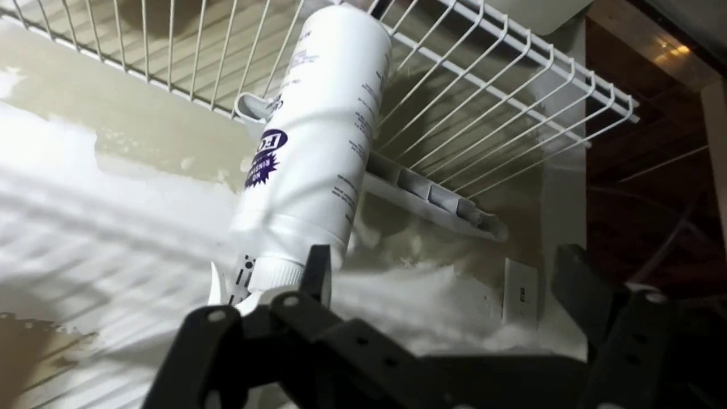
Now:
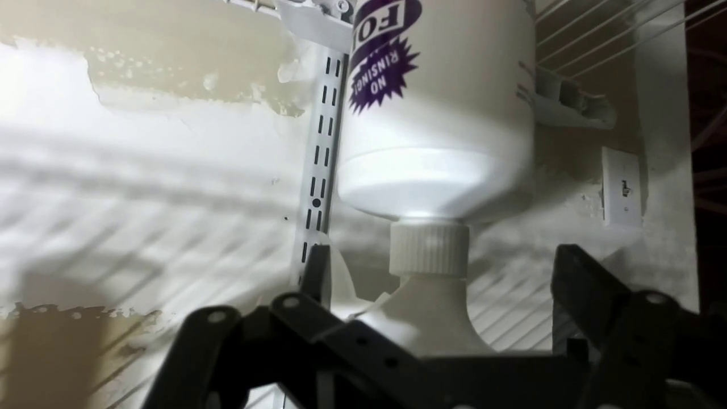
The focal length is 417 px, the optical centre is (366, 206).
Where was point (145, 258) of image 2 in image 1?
[98, 288]
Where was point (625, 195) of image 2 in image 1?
[522, 300]
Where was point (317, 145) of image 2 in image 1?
hidden
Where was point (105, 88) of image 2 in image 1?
[105, 157]
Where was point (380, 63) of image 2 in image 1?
[260, 165]
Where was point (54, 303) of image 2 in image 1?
[14, 312]
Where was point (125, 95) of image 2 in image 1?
[118, 163]
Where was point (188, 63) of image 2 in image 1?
[172, 147]
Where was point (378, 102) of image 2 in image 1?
[253, 185]
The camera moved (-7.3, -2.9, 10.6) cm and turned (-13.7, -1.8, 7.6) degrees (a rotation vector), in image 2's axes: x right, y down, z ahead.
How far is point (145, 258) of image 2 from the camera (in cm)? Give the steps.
Match in image 1: (98, 288)
Lens distortion: small
With the camera's turn undone = (98, 288) rotated by (13.7, 1.8, -7.6) degrees = (129, 219)
Parallax in y = 219 - 258 = -39 px
Pixels from centre = 219 - 206 = 13 px
Depth = (focal length · move down - pixels from centre · move ahead) / parallax = (417 · (-2.9) - 13 · 10.6) / (-39) = (-1209.3 - 137.8) / (-39) = -1347.1 / (-39) = 34.5 cm
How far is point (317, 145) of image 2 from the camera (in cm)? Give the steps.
Match in image 1: hidden, so can't triangulate
Estimated depth ≈ 41.7 cm
